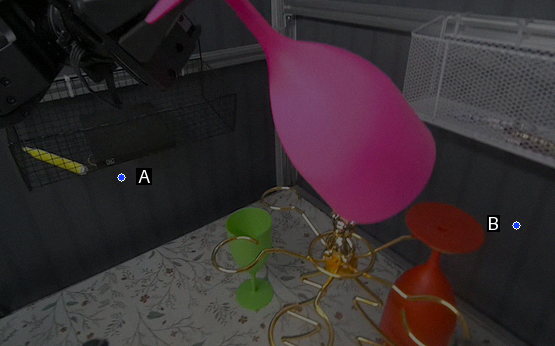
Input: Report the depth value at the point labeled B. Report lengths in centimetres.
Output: 55.4 centimeters.
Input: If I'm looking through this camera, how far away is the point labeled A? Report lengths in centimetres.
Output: Maybe 76.2 centimeters.
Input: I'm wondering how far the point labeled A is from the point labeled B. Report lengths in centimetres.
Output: Close to 76.4 centimeters.
